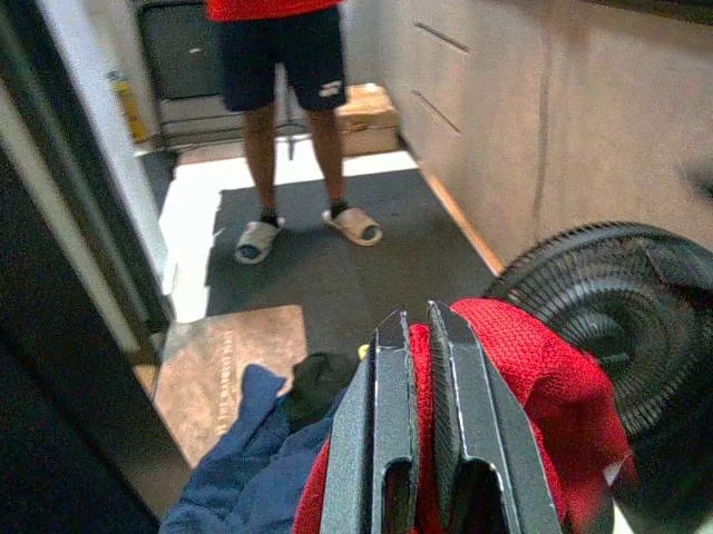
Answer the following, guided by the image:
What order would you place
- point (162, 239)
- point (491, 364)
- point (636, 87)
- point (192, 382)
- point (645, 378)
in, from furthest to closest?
point (162, 239)
point (192, 382)
point (636, 87)
point (645, 378)
point (491, 364)

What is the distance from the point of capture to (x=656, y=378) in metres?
0.557

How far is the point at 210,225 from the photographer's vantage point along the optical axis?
1.468m

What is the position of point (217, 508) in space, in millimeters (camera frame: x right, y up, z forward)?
(-109, -187, 348)

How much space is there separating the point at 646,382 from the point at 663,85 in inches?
17.55

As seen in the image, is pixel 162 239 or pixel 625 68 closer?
pixel 625 68

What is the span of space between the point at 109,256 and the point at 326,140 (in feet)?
2.138

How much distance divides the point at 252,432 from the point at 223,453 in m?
0.028

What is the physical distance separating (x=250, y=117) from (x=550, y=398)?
1.215 m

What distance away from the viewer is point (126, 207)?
38.88 inches

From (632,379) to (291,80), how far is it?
1013mm

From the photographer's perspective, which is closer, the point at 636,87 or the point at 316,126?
the point at 636,87

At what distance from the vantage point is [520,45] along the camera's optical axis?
100.6cm

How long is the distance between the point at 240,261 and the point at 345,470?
1299mm

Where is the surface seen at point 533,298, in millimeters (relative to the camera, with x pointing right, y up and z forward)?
(196, -35, 507)

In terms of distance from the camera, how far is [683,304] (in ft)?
1.691

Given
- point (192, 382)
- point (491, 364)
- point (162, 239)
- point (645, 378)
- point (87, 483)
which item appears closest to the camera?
point (491, 364)

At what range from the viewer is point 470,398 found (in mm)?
76

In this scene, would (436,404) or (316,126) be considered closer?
(436,404)

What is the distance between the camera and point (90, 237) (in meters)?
0.875

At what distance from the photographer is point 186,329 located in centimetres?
111.7

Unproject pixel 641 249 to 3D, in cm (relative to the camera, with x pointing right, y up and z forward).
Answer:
(30.6, 1.9, 48.5)

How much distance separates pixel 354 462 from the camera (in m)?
0.070
